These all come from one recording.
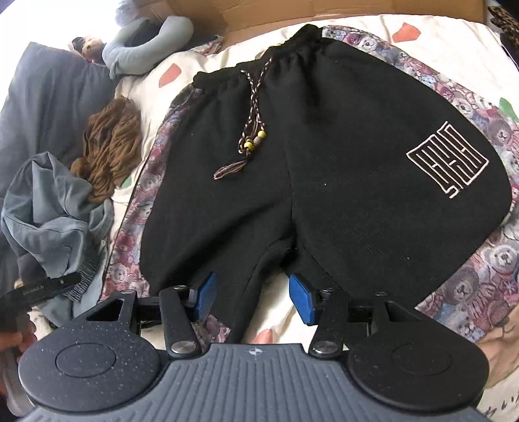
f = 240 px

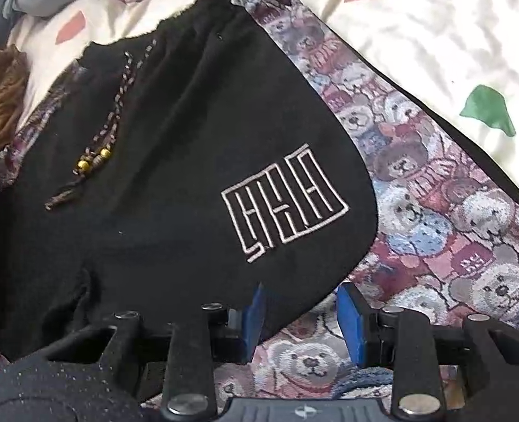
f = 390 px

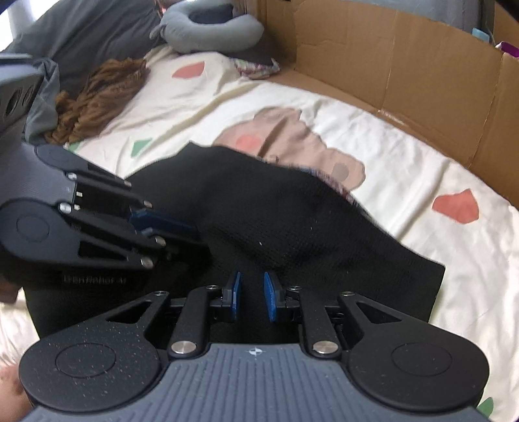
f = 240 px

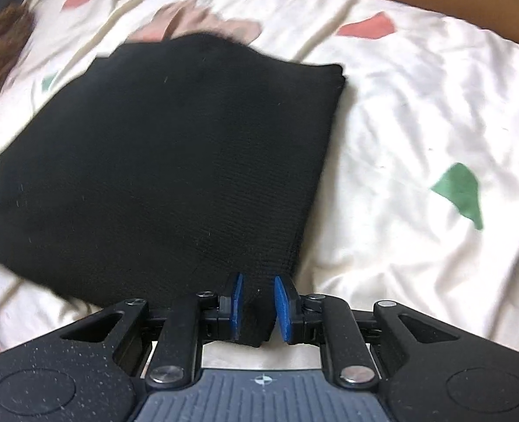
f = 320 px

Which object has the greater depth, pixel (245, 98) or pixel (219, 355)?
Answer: pixel (245, 98)
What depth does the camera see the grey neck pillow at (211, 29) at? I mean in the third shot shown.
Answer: 17.5 inches
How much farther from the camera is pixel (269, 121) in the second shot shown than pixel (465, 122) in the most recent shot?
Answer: 4.4 inches
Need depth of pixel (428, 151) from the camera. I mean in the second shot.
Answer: 10.4 inches
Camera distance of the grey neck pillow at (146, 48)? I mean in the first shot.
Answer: 19.3 inches
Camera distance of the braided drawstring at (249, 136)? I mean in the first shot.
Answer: 13.5 inches
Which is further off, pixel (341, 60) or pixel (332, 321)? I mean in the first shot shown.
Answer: pixel (341, 60)
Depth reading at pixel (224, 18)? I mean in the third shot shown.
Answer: 19.6 inches
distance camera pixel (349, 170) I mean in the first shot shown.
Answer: 10.0 inches
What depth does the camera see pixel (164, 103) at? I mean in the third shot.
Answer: 16.5 inches
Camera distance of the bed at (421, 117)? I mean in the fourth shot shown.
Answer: 9.9 inches
